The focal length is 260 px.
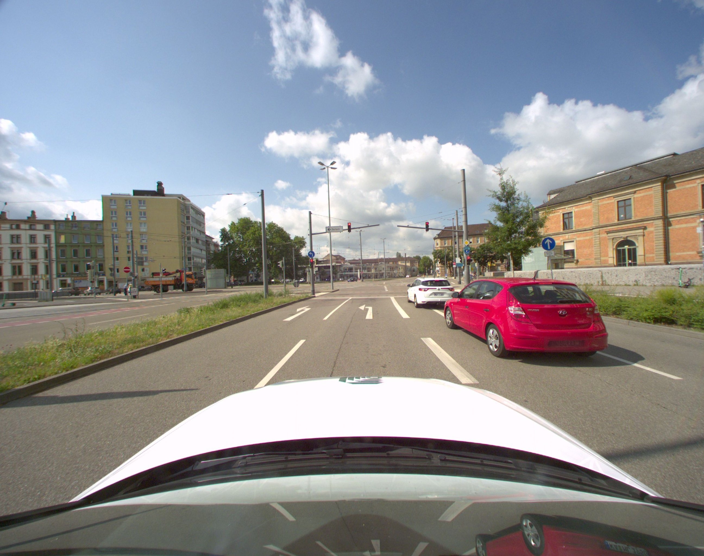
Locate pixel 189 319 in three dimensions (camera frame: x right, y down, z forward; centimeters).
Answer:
(-599, 151, 940)

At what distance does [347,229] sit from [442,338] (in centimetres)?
1793

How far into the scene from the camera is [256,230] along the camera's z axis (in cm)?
7249

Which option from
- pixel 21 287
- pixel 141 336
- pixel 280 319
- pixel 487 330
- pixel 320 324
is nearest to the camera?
pixel 487 330

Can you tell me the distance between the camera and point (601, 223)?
3353cm

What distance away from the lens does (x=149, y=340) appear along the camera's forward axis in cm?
609

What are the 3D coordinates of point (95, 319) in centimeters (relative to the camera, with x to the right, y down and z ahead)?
(-1215, 196, 1223)

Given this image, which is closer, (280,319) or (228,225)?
(280,319)

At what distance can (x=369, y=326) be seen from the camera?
808 cm

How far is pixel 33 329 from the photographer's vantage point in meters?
9.62

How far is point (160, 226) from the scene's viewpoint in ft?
212

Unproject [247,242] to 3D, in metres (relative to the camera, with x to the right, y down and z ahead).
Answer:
(-30.36, -9.35, 73.07)

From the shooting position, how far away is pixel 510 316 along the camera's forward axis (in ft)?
14.9

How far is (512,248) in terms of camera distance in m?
14.5

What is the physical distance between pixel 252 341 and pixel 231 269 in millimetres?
73316

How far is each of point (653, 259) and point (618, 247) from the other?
3445 millimetres

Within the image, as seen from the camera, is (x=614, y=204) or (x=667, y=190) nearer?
(x=667, y=190)

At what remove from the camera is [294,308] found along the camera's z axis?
514 inches

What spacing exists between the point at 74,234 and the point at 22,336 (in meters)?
76.2

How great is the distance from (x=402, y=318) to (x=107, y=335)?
8.45 m

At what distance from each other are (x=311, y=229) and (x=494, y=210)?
14359 mm

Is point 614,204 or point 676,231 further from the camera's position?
point 614,204

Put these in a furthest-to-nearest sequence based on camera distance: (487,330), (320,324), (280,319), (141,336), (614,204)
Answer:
(614,204) → (280,319) → (320,324) → (141,336) → (487,330)
